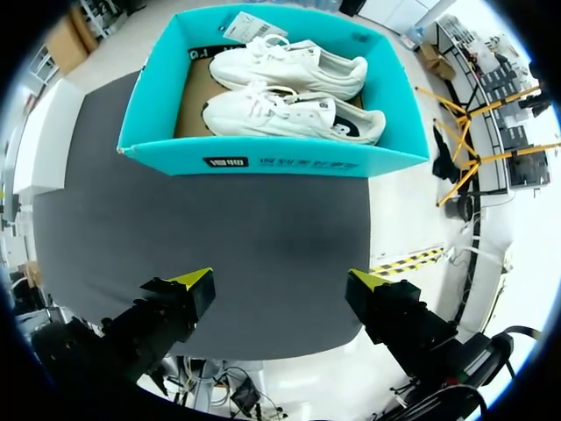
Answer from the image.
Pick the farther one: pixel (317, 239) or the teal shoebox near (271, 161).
Measured from the camera, the farther of pixel (317, 239) and the teal shoebox near (271, 161) is pixel (317, 239).
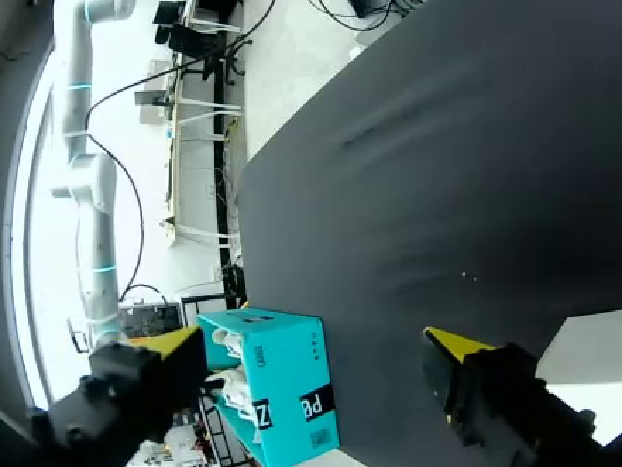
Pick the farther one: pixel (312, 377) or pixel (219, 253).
Measured from the camera, the farther of pixel (312, 377) and pixel (219, 253) is pixel (219, 253).
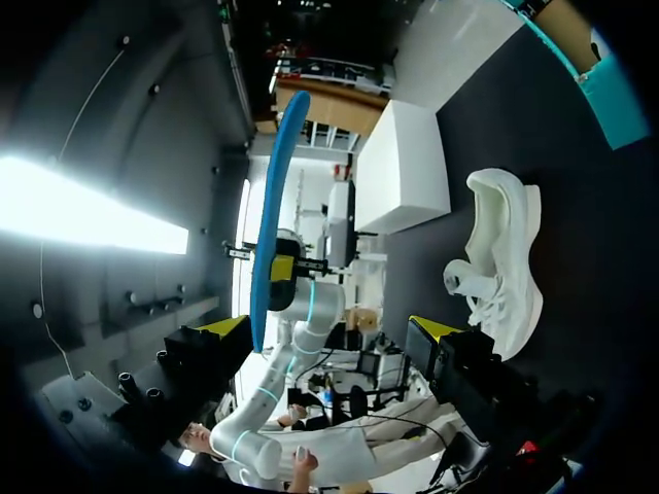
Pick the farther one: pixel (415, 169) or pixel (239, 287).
Measured from the camera, the farther of pixel (415, 169) and pixel (239, 287) is pixel (239, 287).
